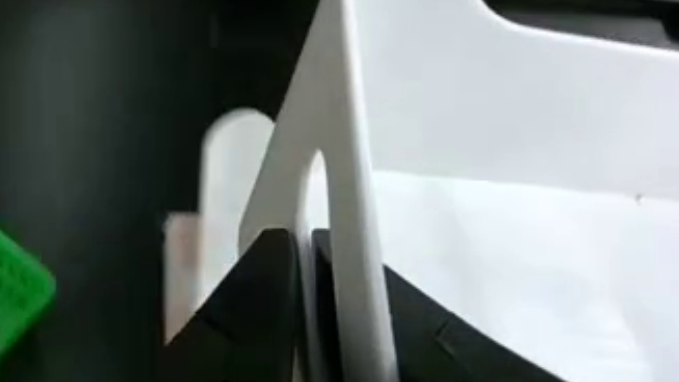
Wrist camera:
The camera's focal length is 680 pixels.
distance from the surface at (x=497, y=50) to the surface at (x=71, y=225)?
25.6 cm

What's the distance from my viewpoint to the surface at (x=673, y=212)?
26.4 cm

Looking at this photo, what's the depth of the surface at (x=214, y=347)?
6.8 cm

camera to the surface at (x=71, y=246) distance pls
35.3 cm

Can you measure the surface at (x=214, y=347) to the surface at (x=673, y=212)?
23.7 cm

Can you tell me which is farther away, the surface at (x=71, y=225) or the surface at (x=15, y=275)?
the surface at (x=71, y=225)

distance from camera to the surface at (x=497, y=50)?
19.9 cm

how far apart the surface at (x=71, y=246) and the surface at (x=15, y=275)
5.9 cm

